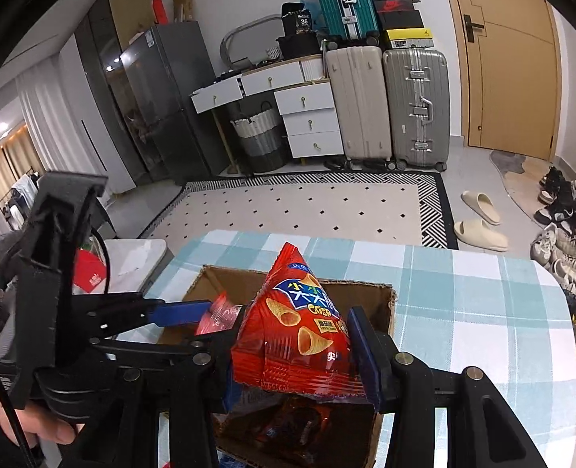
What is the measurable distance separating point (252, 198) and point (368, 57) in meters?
1.159

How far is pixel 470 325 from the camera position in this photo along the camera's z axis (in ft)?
0.726

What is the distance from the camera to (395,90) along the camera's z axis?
3.681 ft

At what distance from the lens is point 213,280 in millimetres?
253

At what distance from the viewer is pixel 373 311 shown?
0.196 meters

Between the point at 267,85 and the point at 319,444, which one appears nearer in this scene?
the point at 319,444

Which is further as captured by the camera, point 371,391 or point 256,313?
point 256,313

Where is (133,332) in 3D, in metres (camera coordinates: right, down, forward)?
(-0.282, 0.170, 0.353)

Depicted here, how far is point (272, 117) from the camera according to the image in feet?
5.449

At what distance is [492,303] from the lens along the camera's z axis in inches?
8.94

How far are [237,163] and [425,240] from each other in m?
1.630

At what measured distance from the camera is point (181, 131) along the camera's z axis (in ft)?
6.092

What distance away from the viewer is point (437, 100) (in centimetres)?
104.6

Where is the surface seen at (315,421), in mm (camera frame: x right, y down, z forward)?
(23, 174, 180)

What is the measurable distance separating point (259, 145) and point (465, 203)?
56.62 inches

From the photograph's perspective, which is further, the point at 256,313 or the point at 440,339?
the point at 440,339

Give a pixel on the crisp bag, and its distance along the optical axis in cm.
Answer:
(299, 335), 9.3 cm

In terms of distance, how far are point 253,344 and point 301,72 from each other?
1580mm

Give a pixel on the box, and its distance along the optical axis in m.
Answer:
[383, 299], 0.187 m
